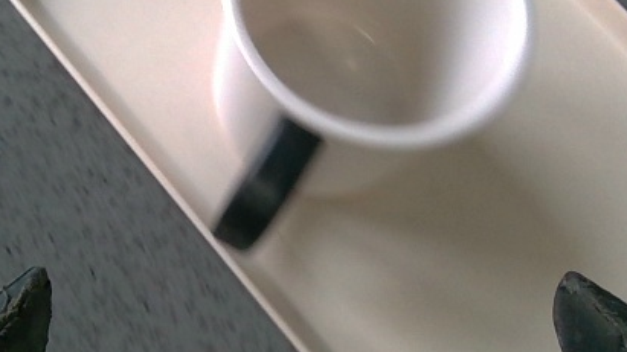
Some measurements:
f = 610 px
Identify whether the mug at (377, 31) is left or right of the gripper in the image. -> Right.
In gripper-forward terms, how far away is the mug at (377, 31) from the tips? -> 7.1 inches.
